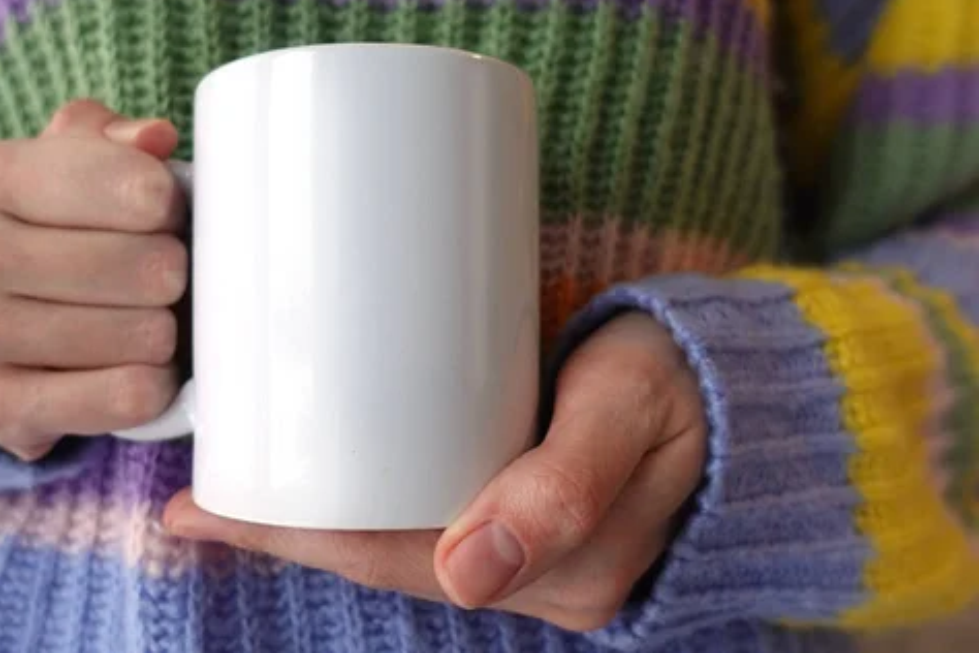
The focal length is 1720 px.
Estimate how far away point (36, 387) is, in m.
0.378
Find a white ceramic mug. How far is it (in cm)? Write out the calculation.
Position in the image: (360, 284)
Edges: (331, 527), (385, 44)
Size in the image = √((385 − 331)² + (527 − 44)²) = 486 px
Real size ≈ 9.7 cm
Depth = focal length × real size ÷ size in the image = 1720 × 9.7 ÷ 486 = 34.3 cm
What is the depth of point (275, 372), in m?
0.345
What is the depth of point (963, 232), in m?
0.494
